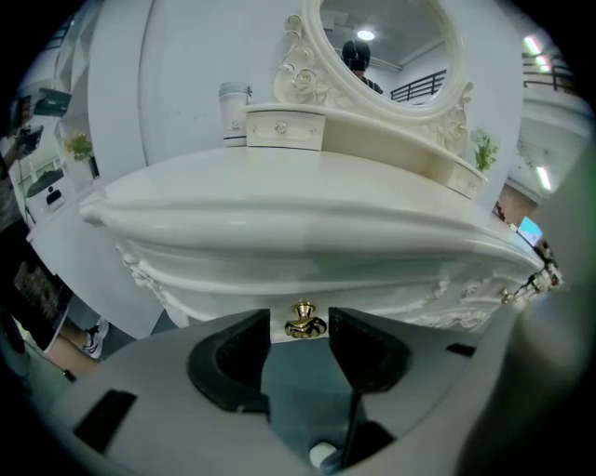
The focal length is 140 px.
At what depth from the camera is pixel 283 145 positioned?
0.28 metres

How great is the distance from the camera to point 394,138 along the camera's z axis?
0.26 meters

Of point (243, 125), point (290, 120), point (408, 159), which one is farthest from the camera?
point (408, 159)

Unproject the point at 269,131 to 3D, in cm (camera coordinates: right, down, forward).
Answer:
(-6.3, -23.5, 26.0)

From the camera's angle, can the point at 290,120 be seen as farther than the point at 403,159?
No

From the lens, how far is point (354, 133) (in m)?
0.29

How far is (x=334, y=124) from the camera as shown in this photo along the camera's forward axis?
0.26 meters

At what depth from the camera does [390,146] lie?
30.9 centimetres

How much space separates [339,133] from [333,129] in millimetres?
25

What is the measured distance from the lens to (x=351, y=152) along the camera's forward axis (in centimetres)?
35.7

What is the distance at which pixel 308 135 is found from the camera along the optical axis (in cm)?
26.5

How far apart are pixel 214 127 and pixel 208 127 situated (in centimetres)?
3.0

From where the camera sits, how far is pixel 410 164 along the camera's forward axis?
34.4 centimetres

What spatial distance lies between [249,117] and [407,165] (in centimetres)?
46.8

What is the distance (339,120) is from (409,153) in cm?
25.0

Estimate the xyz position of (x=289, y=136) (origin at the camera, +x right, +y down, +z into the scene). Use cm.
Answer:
(-2.1, -22.3, 26.4)

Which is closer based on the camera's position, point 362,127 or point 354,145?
point 362,127
